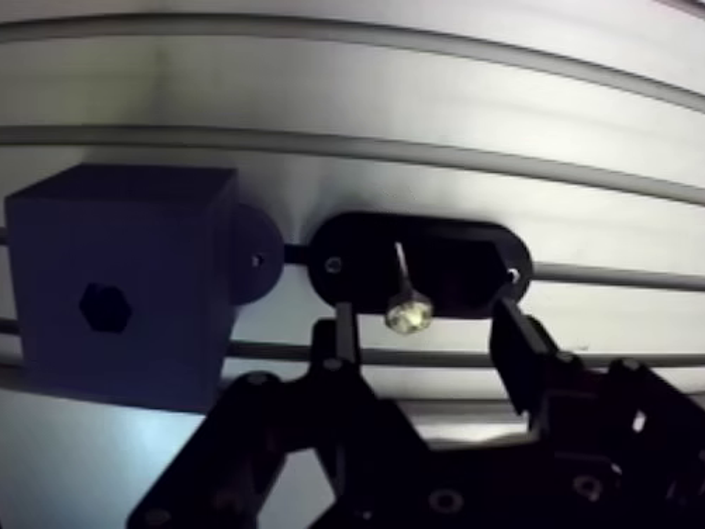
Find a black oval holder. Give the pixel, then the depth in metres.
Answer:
[421, 260], 0.237 metres

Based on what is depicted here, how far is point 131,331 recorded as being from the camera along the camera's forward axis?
173 mm

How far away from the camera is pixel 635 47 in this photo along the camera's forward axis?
0.221 meters

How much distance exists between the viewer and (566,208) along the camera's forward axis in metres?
0.245

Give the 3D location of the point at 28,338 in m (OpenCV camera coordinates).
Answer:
(-0.118, 0.027, 0.170)

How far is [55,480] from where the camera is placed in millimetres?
261

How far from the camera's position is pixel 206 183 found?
0.193 metres

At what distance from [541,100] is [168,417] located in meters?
0.235

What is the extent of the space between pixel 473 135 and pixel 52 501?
0.309 metres

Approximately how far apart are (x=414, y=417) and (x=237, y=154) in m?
0.155

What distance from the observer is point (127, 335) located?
6.82 inches

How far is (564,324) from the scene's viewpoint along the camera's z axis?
10.43 inches

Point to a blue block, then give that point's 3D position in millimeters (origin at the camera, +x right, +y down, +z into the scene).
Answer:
[121,286], at (-76, 7, 167)

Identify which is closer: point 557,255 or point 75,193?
point 75,193

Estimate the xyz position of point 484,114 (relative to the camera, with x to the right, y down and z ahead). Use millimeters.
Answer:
(59, -66, 228)

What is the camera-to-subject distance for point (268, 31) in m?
0.214

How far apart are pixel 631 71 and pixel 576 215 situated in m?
0.078

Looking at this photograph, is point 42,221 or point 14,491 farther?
point 14,491
